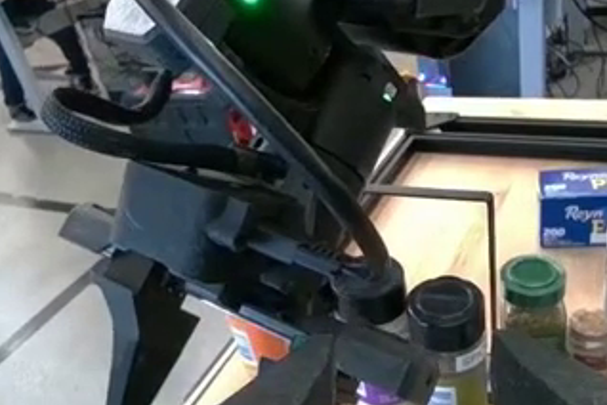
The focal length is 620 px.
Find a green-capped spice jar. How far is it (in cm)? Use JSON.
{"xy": [531, 274], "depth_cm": 41.9}
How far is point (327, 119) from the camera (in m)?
0.258
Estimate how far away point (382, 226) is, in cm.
69.7
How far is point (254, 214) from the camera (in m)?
0.207
